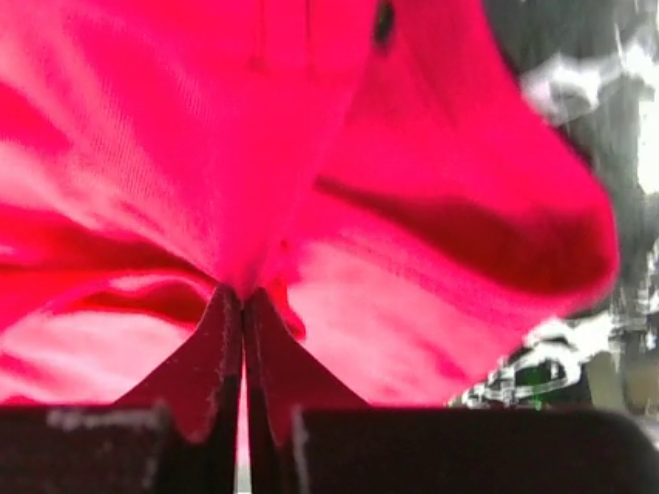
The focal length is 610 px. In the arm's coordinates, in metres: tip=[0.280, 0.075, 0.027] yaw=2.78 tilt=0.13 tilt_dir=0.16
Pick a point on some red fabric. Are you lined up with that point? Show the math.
Red fabric: at (70, 85)
Where the gripper would land: (248, 256)
Offset right in the image ≈ -0.033 m
Offset up in the image ≈ 0.055 m
Image right, in the arm's axes = (cos(yaw), sin(yaw)) = (cos(2.78), sin(2.78)) = (-0.935, 0.354)
Image up, in the arm's axes = (-sin(yaw), cos(yaw)) = (-0.354, -0.935)
Move = offset right · image right + offset up · image up = -0.033 · (-0.935, 0.354) + 0.055 · (-0.354, -0.935) = (0.011, -0.063) m
New position = tip + move = (0.280, 0.075) + (0.011, -0.063) = (0.291, 0.012) m
Length of the move = √(0.011² + (-0.063)²) = 0.064 m
Lined up (within 0.02 m)? 0.064 ≥ 0.02, so no
